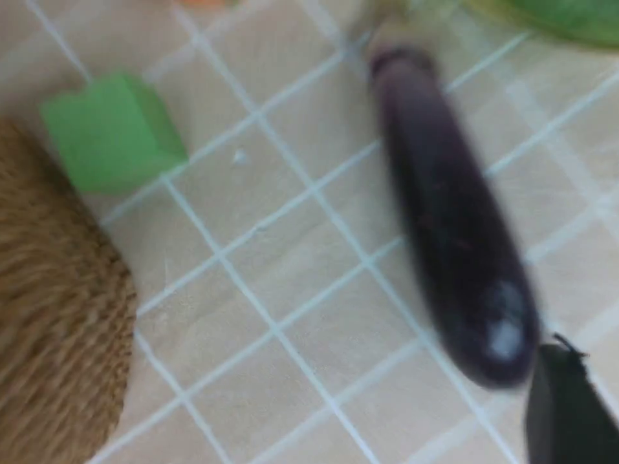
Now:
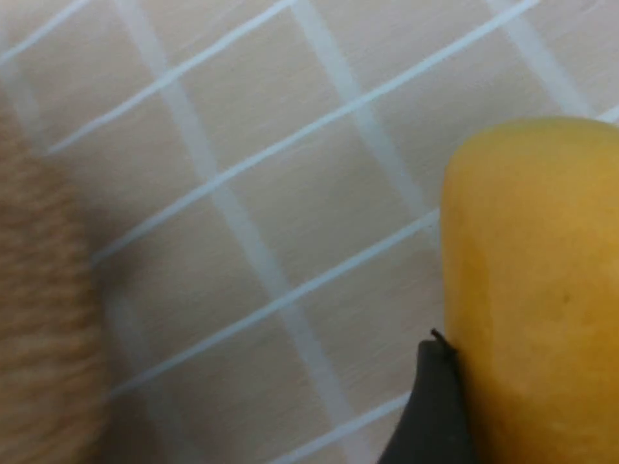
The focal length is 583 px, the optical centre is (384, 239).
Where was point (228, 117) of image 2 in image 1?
out of view
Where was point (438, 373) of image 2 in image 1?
on the gripper
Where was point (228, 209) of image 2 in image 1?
out of view
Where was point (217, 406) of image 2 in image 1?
out of view
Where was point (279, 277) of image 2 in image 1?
out of view
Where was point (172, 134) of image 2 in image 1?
out of view
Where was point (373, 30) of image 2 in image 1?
out of view
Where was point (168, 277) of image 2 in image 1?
out of view
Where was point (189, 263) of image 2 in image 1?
out of view
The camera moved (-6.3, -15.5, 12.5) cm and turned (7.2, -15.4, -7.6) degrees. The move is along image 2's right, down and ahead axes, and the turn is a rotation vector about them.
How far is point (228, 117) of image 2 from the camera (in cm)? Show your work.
Match in image 1: out of view, so can't triangulate
Estimated depth: about 18.9 cm
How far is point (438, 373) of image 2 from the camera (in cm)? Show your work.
Match in image 1: it moves with the camera, so can't triangulate
Estimated depth: about 10.0 cm
